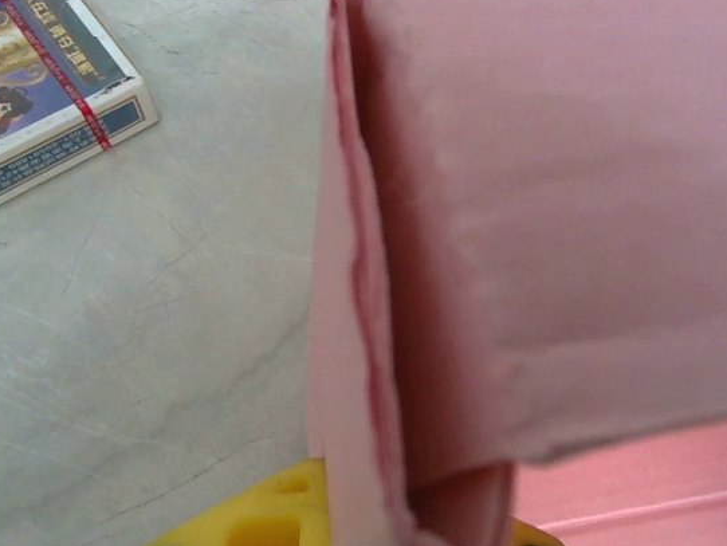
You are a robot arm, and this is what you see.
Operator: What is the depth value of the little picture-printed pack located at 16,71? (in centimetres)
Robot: 14.2 cm
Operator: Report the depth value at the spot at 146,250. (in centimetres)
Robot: 14.7 cm
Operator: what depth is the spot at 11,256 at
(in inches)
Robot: 5.6 in
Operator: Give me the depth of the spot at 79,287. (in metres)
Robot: 0.140 m
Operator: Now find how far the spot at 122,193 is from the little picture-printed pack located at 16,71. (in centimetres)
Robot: 4.2 cm
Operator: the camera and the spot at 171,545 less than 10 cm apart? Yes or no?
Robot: Yes
